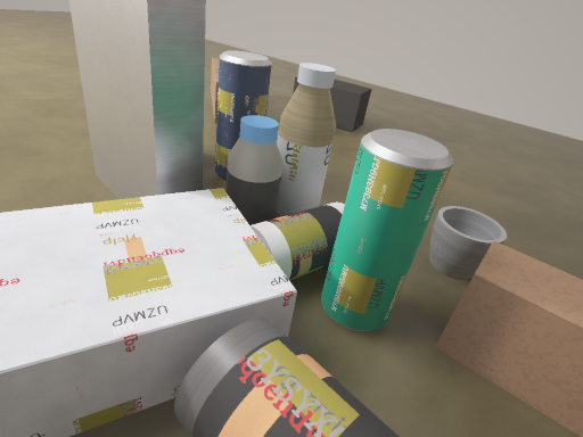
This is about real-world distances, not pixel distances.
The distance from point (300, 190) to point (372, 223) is 129 mm.
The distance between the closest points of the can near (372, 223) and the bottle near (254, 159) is 75 mm.
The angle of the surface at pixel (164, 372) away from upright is 0°.
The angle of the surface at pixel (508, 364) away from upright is 0°.
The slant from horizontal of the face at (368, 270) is 90°.
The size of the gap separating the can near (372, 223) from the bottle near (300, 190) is 77 mm.
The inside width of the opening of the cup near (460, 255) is 50 mm.
